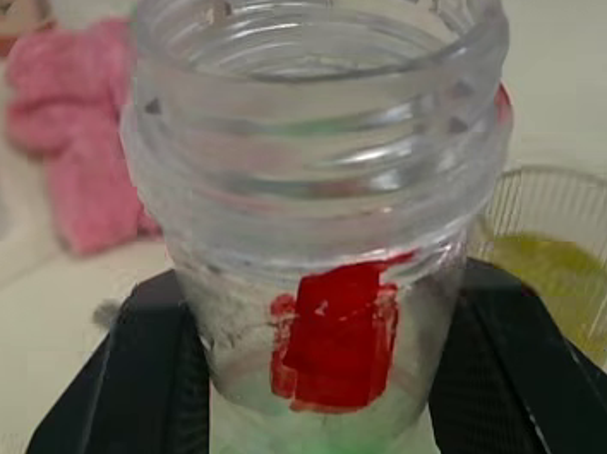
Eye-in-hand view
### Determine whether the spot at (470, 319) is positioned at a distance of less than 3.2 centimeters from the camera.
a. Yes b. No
b.

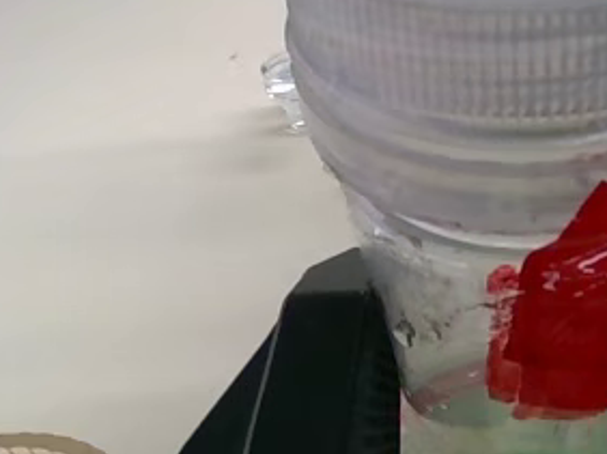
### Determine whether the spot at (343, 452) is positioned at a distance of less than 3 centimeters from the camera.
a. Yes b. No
b.

